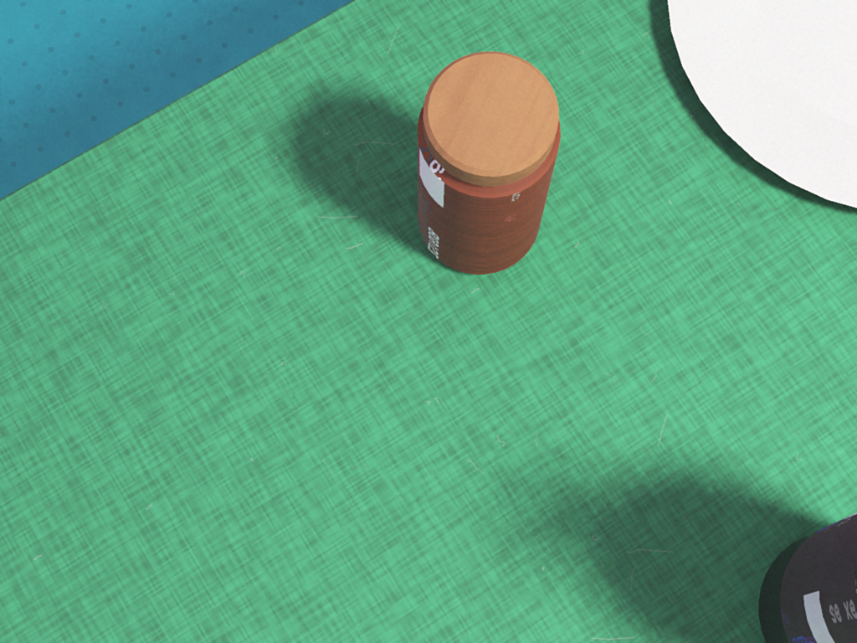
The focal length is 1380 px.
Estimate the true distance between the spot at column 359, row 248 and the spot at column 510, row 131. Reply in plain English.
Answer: The distance is about 14.8 cm.
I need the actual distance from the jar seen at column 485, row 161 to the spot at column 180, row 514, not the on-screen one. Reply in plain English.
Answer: I'd say 23.0 cm.
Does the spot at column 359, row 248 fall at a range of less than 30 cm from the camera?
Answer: No
